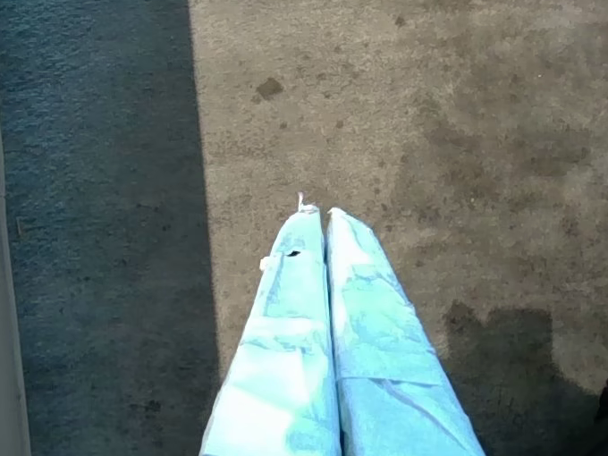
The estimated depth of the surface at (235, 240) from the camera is 55.7 cm.
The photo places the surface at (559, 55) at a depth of 57.0 cm.
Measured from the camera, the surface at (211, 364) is 55.4 cm away.
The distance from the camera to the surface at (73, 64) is 55.3 cm.
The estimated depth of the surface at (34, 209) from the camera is 54.9 cm.
